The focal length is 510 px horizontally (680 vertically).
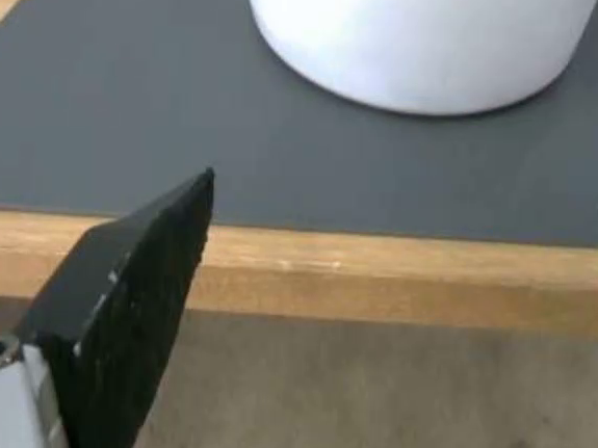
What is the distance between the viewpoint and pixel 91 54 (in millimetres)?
270

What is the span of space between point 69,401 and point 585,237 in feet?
0.59

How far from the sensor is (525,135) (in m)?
0.22

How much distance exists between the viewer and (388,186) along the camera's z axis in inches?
8.15

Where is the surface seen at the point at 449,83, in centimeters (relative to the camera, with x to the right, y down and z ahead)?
(6.6, -4.6, 21.3)

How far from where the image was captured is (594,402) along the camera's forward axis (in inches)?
39.13

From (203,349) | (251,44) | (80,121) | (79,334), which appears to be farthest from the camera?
(203,349)

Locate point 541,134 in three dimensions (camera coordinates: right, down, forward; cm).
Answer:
(11.3, -3.1, 22.2)

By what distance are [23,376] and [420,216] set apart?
0.490 feet

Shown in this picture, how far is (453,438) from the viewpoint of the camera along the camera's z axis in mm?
973

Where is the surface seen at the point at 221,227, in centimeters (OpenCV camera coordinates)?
(-2.9, 0.1, 20.2)

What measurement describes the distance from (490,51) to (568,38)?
0.05 meters

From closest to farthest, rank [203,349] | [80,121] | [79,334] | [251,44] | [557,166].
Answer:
[79,334], [557,166], [80,121], [251,44], [203,349]

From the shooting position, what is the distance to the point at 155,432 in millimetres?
1027

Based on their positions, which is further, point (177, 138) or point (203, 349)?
point (203, 349)

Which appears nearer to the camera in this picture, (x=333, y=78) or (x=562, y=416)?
(x=333, y=78)

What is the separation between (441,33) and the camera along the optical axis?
197 mm

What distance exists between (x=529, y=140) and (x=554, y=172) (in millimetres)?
18

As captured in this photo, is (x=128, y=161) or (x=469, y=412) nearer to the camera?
(x=128, y=161)

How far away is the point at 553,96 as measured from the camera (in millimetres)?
238

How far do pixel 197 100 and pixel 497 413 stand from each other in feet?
3.08

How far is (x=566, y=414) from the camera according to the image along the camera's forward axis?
98.3cm

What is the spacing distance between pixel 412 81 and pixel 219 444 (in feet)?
2.93
